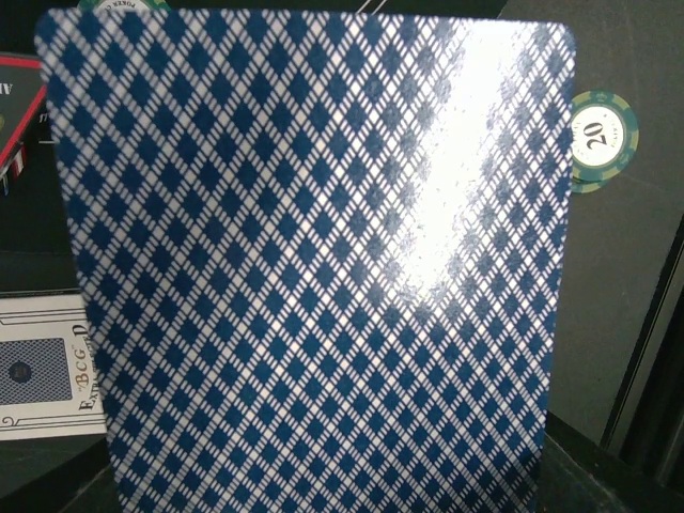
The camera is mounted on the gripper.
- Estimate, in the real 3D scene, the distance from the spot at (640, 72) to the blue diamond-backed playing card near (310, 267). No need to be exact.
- About 23 cm
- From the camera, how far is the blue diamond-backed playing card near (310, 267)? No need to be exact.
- About 5 cm
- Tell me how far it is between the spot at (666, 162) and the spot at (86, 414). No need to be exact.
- About 30 cm
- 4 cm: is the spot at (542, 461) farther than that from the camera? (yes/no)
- Yes
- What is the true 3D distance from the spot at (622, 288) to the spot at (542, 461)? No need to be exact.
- About 18 cm
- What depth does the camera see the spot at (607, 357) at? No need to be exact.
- About 21 cm
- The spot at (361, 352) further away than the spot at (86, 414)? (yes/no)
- No
